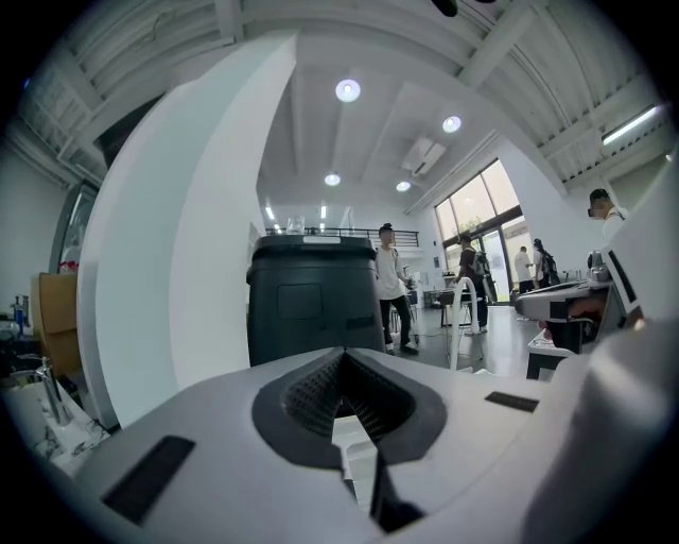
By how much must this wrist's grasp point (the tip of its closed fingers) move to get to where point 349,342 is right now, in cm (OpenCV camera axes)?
(2.3, 21.3, 44.7)

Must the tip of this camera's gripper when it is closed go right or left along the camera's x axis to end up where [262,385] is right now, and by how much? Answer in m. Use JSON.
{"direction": "left", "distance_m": 0.042}

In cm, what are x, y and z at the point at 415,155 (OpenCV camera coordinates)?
(249.0, -384.1, 442.8)

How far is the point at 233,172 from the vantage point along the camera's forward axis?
0.854 feet

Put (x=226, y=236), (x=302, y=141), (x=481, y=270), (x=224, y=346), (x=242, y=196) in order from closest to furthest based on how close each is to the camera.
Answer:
(x=224, y=346)
(x=226, y=236)
(x=242, y=196)
(x=481, y=270)
(x=302, y=141)

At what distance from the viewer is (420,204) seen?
620.4 centimetres

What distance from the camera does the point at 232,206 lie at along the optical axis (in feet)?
0.911

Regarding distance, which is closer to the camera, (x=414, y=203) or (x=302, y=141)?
(x=302, y=141)

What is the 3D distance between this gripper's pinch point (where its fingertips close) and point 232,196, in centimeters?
34.5

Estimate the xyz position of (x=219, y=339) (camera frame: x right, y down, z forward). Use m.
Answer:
(-0.204, 0.117, 0.218)

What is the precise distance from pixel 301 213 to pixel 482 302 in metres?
6.054

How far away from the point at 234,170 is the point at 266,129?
31.9 centimetres

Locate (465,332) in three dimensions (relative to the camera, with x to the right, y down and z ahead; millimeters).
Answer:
(2093, 1047, 2210)

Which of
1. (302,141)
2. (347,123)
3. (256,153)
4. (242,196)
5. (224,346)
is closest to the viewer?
(224,346)

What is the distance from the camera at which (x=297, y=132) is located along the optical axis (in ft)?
12.476

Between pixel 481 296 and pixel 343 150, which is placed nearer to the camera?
pixel 481 296

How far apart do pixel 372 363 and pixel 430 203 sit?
7813 mm

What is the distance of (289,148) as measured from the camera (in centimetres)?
438.7

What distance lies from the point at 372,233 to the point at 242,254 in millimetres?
6474

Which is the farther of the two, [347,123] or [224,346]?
[347,123]

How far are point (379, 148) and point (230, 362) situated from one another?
611.7cm

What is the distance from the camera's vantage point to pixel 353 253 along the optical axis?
623mm

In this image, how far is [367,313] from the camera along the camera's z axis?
0.604m

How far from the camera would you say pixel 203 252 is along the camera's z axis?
0.191 meters

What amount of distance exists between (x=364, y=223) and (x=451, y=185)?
3.715m

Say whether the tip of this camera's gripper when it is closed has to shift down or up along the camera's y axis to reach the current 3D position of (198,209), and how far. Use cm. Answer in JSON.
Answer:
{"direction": "up", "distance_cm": 13.7}

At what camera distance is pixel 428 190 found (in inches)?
214.20
